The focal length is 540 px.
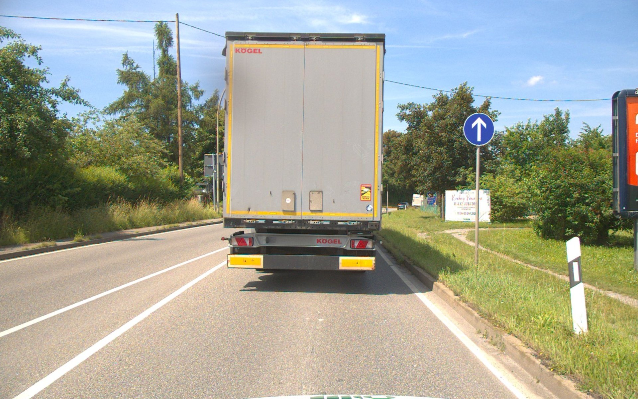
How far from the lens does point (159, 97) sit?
131 feet

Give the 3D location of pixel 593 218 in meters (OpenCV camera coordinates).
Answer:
(8.83, 0.71, 17.57)

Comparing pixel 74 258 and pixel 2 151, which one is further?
pixel 2 151

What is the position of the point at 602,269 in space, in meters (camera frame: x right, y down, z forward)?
(6.63, 1.66, 12.79)

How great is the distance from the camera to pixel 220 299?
8122 millimetres

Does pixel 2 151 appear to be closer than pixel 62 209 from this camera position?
Yes

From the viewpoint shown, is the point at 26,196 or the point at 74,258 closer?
the point at 74,258

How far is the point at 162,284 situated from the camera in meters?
9.19

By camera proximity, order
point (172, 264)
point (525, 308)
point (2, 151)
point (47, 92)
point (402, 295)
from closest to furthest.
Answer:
1. point (525, 308)
2. point (402, 295)
3. point (172, 264)
4. point (2, 151)
5. point (47, 92)

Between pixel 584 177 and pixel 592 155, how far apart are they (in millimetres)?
1139

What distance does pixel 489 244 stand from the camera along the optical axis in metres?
19.6

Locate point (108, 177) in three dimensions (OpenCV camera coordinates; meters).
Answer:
(-9.12, -0.76, 22.71)

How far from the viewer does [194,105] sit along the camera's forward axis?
138 feet

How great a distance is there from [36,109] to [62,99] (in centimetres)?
114

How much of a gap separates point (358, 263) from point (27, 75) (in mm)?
13366

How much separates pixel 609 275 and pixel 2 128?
16.3 meters

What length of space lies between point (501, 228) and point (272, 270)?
1743 cm

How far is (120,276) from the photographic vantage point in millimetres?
10049

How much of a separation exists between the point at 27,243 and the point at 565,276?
14500mm

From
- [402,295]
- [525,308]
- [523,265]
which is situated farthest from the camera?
[523,265]

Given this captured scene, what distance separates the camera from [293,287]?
30.2 feet

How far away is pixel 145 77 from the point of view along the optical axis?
3989cm

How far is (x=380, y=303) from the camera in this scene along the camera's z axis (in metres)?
7.98
